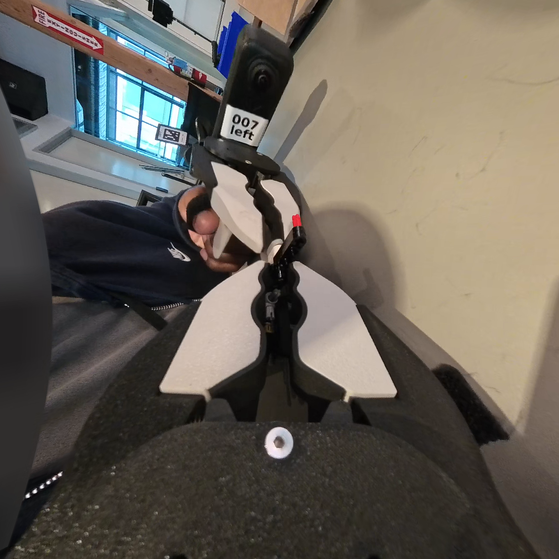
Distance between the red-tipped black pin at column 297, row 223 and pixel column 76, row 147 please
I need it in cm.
449.8

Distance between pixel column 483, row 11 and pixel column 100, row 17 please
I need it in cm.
551.1

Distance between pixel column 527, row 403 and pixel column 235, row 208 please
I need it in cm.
15.4

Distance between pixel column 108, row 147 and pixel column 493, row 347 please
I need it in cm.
472.9

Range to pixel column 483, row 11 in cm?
10.0

